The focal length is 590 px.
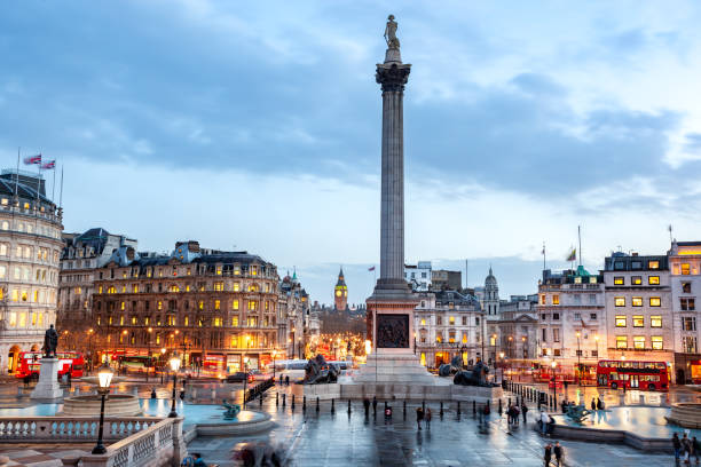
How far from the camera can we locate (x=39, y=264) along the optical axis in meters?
77.1

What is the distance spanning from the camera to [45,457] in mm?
21078

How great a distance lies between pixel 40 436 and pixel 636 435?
2761 centimetres

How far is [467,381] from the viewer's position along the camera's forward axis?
49.3 m

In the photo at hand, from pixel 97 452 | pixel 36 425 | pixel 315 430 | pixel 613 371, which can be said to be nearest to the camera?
pixel 97 452

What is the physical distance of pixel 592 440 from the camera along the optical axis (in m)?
31.5

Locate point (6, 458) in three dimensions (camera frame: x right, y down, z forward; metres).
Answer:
(-11.43, 7.47, 19.72)

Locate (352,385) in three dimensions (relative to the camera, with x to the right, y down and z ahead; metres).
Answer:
(0.15, 12.85, 50.28)

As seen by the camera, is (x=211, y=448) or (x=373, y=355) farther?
(x=373, y=355)

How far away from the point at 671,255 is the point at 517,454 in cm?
6230

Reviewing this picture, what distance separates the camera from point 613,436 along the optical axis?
31.4m

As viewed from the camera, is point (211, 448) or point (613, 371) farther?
point (613, 371)

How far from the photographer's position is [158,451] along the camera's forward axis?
70.1ft

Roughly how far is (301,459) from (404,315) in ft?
98.1

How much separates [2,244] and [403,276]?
5050cm

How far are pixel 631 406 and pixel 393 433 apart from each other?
74.4 feet

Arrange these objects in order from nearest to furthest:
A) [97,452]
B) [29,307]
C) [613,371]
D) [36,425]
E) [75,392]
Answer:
1. [97,452]
2. [36,425]
3. [75,392]
4. [613,371]
5. [29,307]

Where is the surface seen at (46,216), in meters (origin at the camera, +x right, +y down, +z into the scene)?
(-40.36, -2.20, 78.81)

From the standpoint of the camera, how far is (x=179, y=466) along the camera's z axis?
22781mm

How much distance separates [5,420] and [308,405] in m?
24.0

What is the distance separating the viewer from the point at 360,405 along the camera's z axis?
4506 centimetres

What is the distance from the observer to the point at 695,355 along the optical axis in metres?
75.1

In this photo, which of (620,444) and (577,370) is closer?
(620,444)
